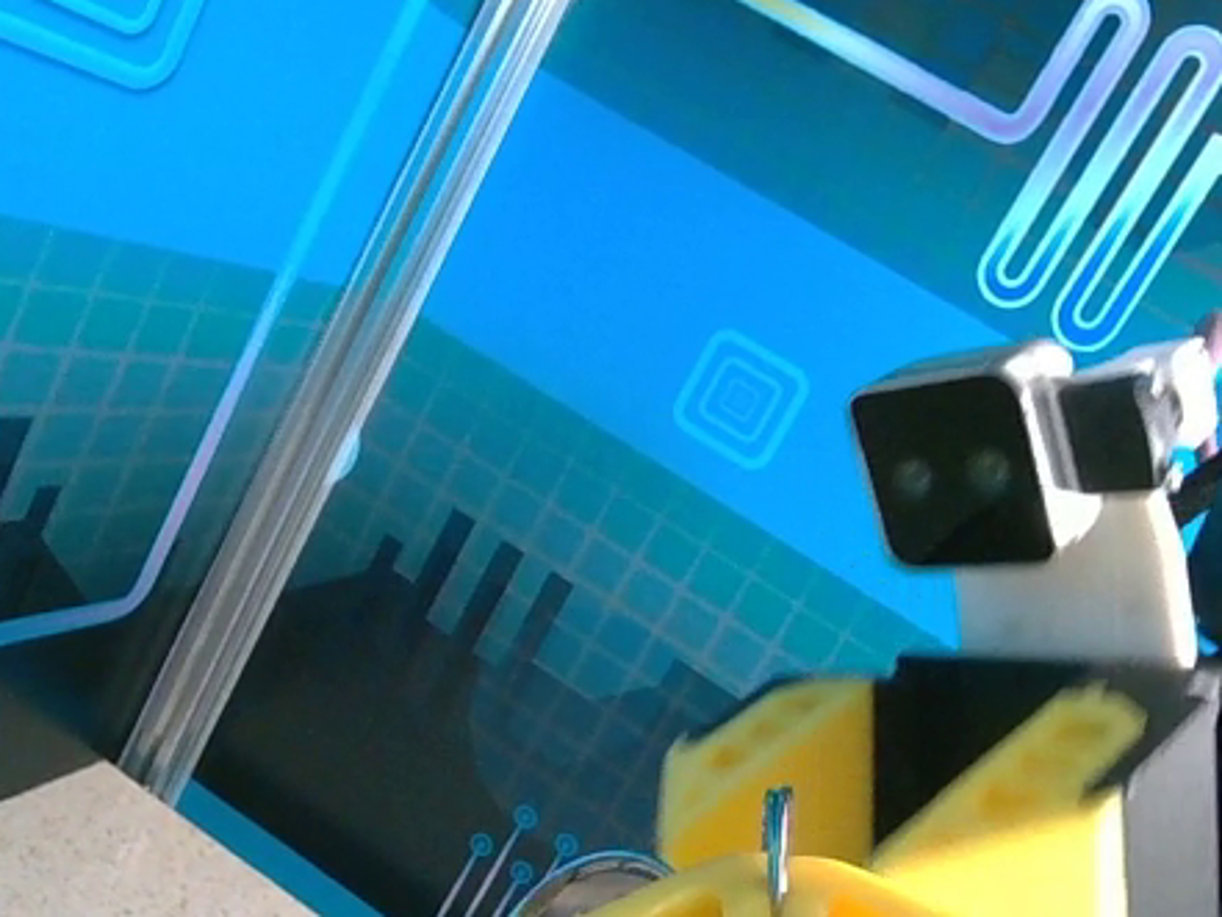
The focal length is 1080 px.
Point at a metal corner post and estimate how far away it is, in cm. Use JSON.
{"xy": [500, 54], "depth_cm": 70.2}
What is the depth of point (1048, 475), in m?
0.205
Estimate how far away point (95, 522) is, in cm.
64.9
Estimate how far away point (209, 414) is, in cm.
68.9
